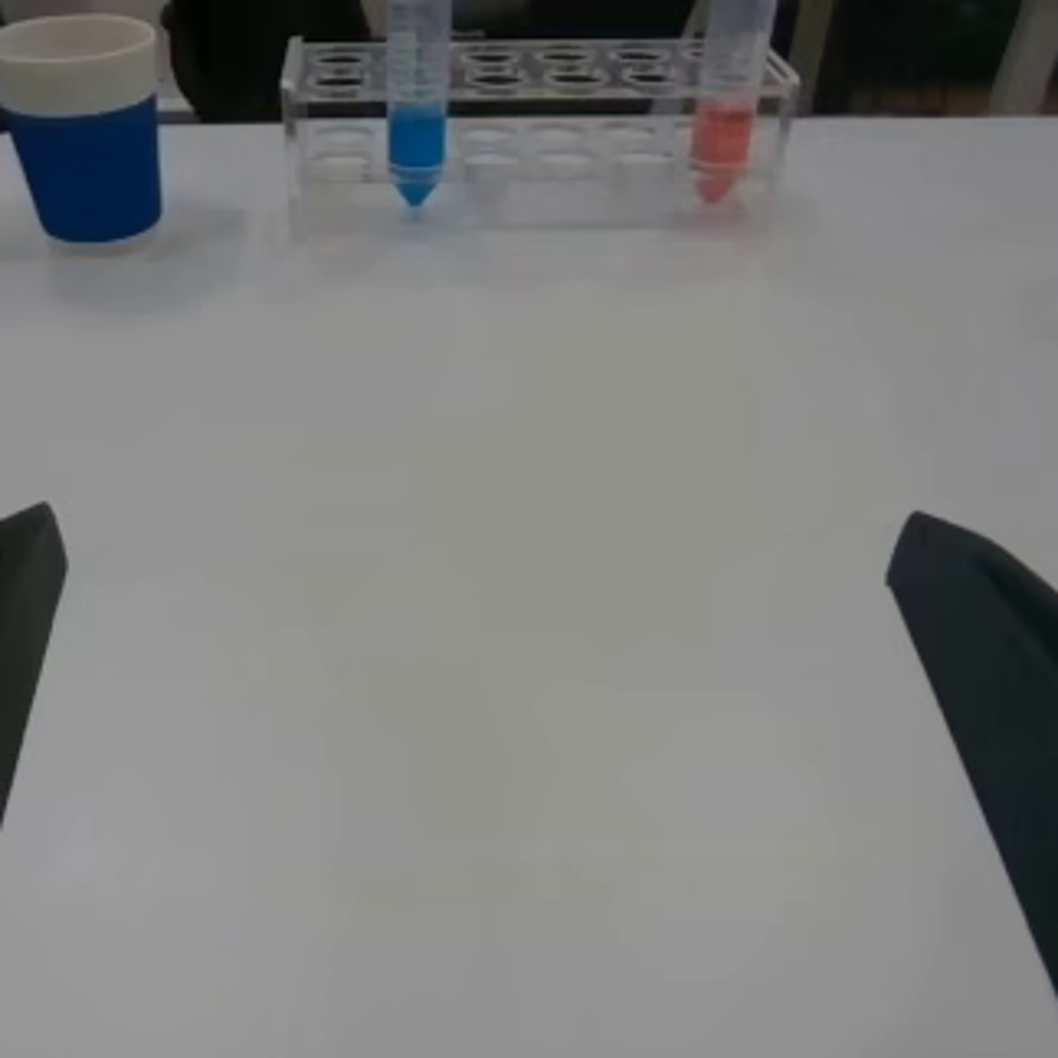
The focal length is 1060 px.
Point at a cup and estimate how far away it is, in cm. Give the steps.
Position in the image: (73, 63)
Endpoints: (10, 131), (154, 128)
Size in pixels = √((154 - 10)² + (131 - 128)²) = 144 px
Actual size ≈ 6.3 cm
Distance from the camera = focal length · actual size / size in pixels = 1060 · 6.3 / 144 = 46.4 cm
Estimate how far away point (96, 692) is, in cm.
29.6
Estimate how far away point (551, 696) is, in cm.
29.3
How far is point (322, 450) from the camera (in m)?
0.384
